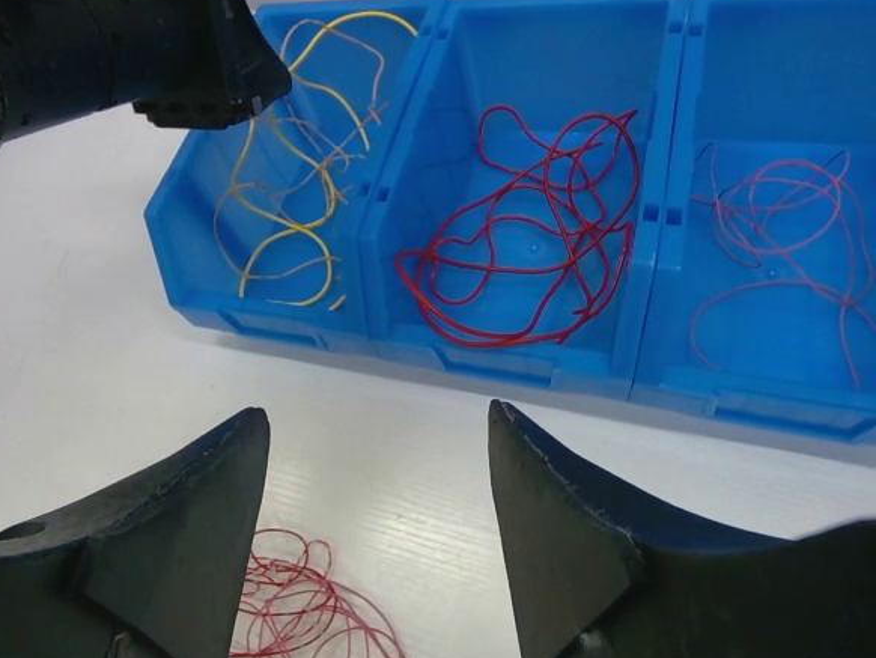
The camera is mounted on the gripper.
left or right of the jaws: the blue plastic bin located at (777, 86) Right
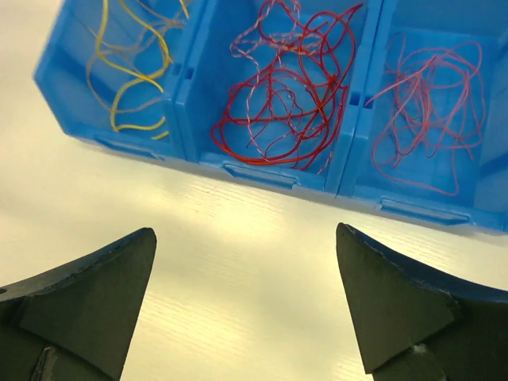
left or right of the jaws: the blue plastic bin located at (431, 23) Right
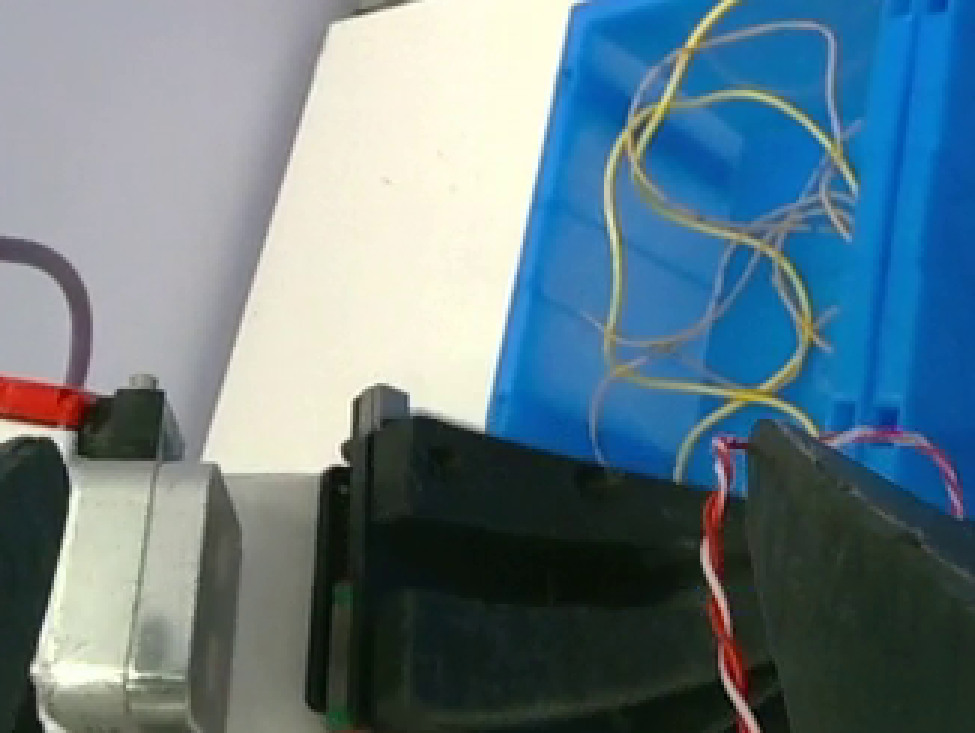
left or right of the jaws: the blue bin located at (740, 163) Right
